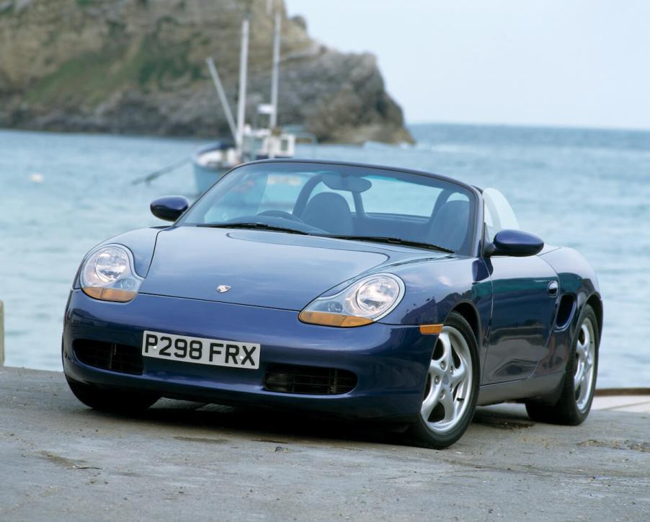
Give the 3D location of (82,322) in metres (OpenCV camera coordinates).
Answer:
(-0.98, 0.25, 9.86)

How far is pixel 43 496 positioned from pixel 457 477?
215 centimetres

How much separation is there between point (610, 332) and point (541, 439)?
70.9ft

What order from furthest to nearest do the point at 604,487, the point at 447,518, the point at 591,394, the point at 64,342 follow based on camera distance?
the point at 591,394, the point at 64,342, the point at 604,487, the point at 447,518

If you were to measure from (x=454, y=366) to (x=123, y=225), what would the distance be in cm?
5702

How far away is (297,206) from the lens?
11719 millimetres

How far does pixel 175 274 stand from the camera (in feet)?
32.7

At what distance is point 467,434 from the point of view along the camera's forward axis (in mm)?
11859

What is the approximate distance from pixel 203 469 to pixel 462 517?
113cm

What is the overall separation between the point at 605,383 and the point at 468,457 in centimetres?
1629

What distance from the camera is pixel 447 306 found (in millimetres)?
10026

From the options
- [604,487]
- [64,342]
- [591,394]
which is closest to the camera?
[604,487]

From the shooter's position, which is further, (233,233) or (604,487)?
(233,233)

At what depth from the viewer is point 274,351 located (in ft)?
30.5

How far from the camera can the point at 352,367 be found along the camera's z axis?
9389 millimetres

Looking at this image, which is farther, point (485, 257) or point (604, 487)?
point (485, 257)

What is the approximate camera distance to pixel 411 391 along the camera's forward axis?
970cm

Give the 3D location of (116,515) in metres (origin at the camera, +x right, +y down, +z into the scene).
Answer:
(-0.56, 0.68, 6.49)

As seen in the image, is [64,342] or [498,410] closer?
[64,342]

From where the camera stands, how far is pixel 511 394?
11944 millimetres

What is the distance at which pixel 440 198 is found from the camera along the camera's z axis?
466 inches

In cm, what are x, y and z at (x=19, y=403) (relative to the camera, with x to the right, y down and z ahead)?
(-138, 64, 1099)

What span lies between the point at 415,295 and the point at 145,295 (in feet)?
3.55
